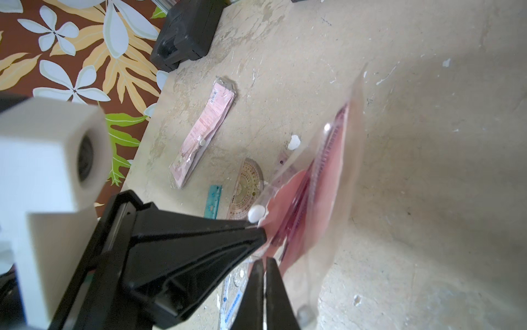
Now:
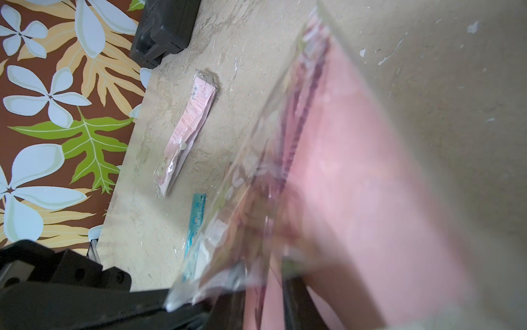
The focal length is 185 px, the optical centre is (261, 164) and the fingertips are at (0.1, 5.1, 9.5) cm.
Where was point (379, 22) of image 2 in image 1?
[378, 51]
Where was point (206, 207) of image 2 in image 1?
[222, 197]
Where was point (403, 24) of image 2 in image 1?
[396, 55]
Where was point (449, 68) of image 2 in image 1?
[429, 91]
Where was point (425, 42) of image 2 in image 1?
[412, 70]
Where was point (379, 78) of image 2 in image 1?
[376, 95]
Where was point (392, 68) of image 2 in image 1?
[387, 88]
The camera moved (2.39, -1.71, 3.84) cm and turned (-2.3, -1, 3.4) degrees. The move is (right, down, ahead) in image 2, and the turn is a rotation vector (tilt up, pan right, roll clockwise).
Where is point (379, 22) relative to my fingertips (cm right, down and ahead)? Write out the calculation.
Same point in image 1: (378, 51)
Lens distortion: small, but non-square pixels can throw off triangulation
Estimated depth ≈ 17.4 cm
Right of the camera ≈ 11.1 cm
Down from the camera ≈ -12.5 cm
Offset = (right, down, depth) - fingertips = (11.1, -12.5, 17.4) - (0.1, 5.1, 9.5) = (11.0, -17.6, 7.9) cm
Would the fingertips close on that exact spot? no
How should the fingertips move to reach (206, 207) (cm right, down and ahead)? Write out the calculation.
Same point in image 1: (222, 197)
Lens distortion: small
With the camera's turn undone = (222, 197) rotated by (2.3, 1, -3.4) degrees = (227, 191)
Shift in x = 227 - 206 = 21 px
Pixels from centre = 227 - 261 = -34 px
Depth = (focal length * move right - pixels from centre * move ahead) / shift = (185 * 2.39 - (-34) * 3.84) / 21 = (442.15 - (-130.56)) / 21 = 572.71 / 21 = 27.3 cm
Right of the camera ≈ -8.1 cm
Down from the camera ≈ 5.9 cm
Offset = (right, down, depth) - fingertips = (-8.1, 5.9, 27.3) - (0.1, 5.1, 9.5) = (-8.2, 0.8, 17.8) cm
Would the fingertips close on that exact spot? no
